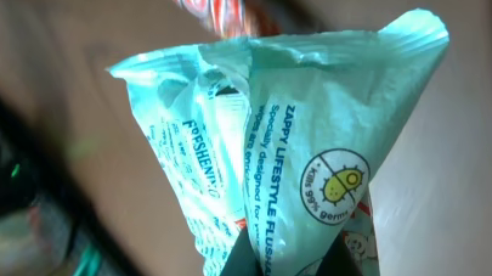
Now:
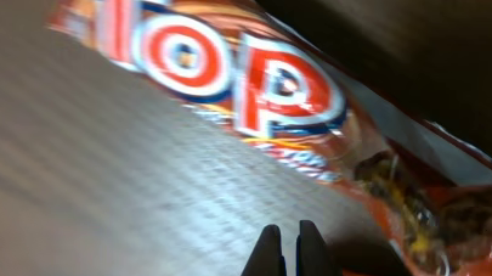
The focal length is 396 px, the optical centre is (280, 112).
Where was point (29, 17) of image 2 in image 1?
out of view
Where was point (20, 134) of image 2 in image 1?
[142, 37]
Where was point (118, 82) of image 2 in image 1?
[180, 8]
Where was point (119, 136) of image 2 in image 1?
[180, 37]
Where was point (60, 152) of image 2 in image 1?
[157, 46]
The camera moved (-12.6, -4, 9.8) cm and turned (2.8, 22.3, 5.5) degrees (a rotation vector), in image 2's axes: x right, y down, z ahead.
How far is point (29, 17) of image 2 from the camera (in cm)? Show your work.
In image 1: out of view, so can't triangulate
Estimated depth ≈ 14.9 cm
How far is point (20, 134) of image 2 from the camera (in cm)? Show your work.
In image 1: (142, 37)
Lens distortion: small
With the camera's turn undone = (142, 37) rotated by (-2.8, -22.3, -5.5) degrees = (-76, 66)
Disparity in x = -76 - 20 = -96 px
Pixels from centre = -76 - 280 = -356 px
Depth = (focal length · move right - pixels from centre · move ahead) / disparity = (396 · (-12.6) - (-356) · 9.8) / (-96) = (-4989.6 - (-3488.8)) / (-96) = -1500.8 / (-96) = 15.6 cm
